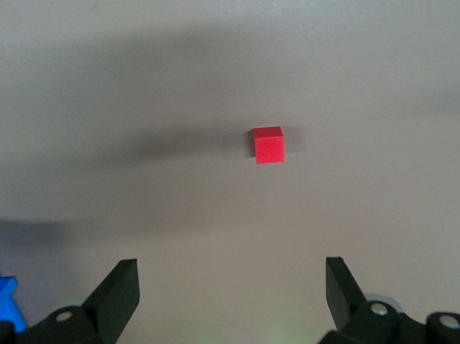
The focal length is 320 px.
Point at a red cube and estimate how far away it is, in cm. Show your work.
Location: (269, 138)
Edges: (268, 128), (271, 162)
Span in pixels = √((271 - 268)² + (162 - 128)²) = 34 px
Real span ≈ 4.4 cm
Distance from the camera = focal length × real span / span in pixels = 320 × 4.4 / 34 = 41.4 cm
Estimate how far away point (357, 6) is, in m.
0.354
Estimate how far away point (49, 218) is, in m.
0.451
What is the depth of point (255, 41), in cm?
36.5
